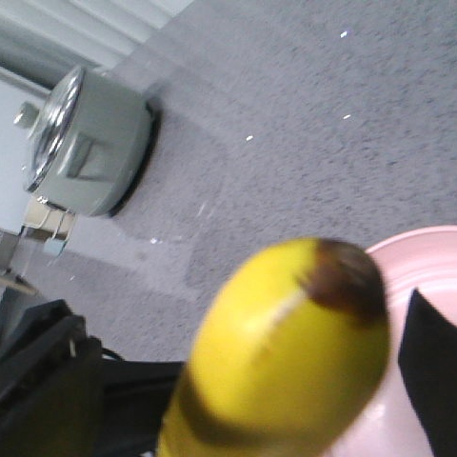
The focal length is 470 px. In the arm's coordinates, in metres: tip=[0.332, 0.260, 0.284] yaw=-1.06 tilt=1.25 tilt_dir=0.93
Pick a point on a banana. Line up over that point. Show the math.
Banana: at (286, 364)
Spot straight below the gripper: (250, 346)
Gap right in the picture ~ 0.020 m
Gap up in the picture ~ -0.013 m
Picture right, in the arm's axes = (cos(yaw), sin(yaw)) = (cos(-1.06), sin(-1.06)) = (0.489, -0.872)
Picture up, in the arm's axes = (-sin(yaw), cos(yaw)) = (0.872, 0.489)
Move = gap right * picture right + gap up * picture up = 0.020 * (0.489, -0.872) + (-0.013) * (0.872, 0.489) = (-0.002, -0.024) m
Goal = tip + move = (0.332, 0.260) + (-0.002, -0.024) = (0.330, 0.236) m
Length of the move = sqrt((-0.002)**2 + (-0.024)**2) = 0.024 m
Already lined up (within 0.02 m)? 0.024 >= 0.02, so no
